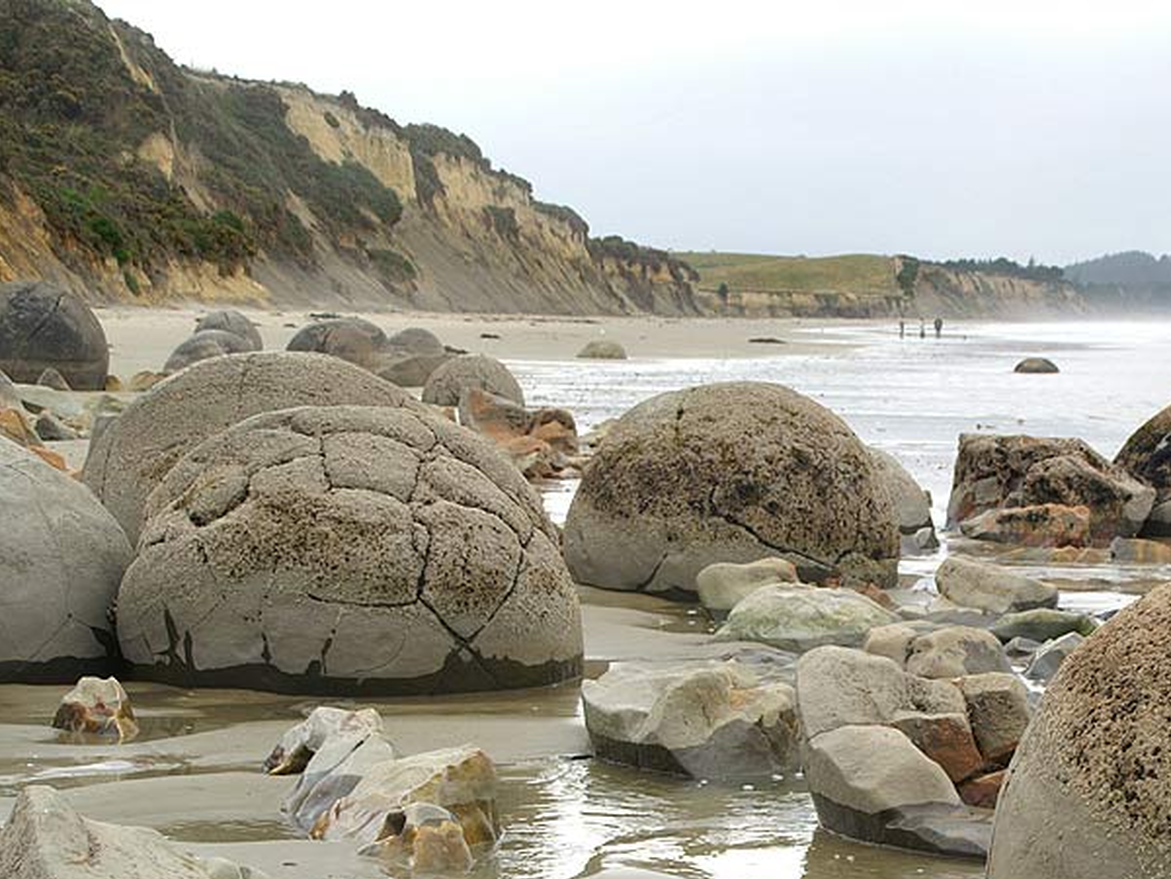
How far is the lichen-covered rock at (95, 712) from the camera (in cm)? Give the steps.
Edges: (52, 726), (138, 726)
Real span ≈ 29.4 cm
Span in the image = 138 − 52 = 86 px
Focal length ≈ 2070 px
Distance = focal length × real span ÷ span in the image = 2070 × 29.4 ÷ 86 = 707.7 cm
